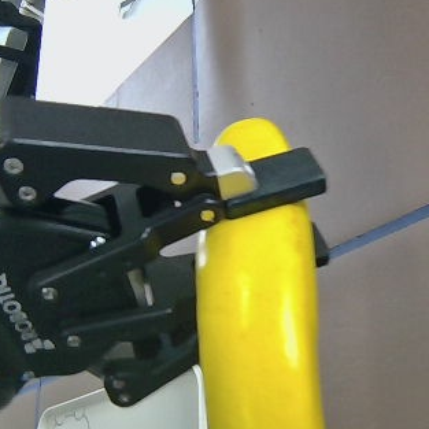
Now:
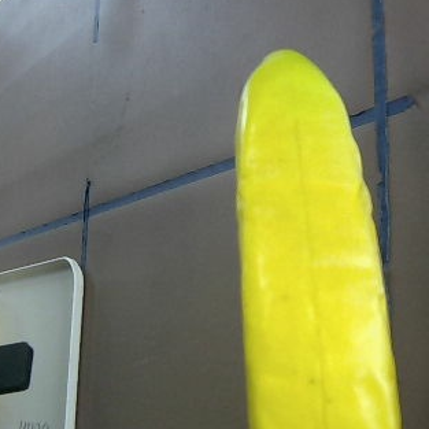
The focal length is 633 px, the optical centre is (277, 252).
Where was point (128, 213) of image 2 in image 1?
hidden
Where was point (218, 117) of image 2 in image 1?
[363, 185]
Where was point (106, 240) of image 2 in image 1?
hidden
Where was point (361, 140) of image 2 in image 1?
out of view
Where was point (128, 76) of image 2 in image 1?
hidden
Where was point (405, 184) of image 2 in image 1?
out of view
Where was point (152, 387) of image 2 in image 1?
out of view
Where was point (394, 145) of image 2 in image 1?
out of view
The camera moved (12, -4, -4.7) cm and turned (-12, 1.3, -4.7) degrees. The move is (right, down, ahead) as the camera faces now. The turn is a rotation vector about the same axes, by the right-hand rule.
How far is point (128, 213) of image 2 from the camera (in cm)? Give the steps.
Match in image 1: hidden, so can't triangulate
Depth ≈ 63.8 cm
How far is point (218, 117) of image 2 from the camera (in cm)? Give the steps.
Match in image 1: (363, 185)
Lens distortion: small
Corrected for the turn = (363, 185) rotated by (12, -1.3, 4.7) degrees = (363, 54)
Shift in x = 363 − 218 = 145 px
Pixels from centre = 363 − 277 = 86 px
Depth = (focal length × move right − pixels from centre × move ahead) ÷ shift = (633 × 12 − 86 × (-4.7)) ÷ 145 = (7596 − (-404.2)) ÷ 145 = 8000.2 ÷ 145 = 55.2 cm
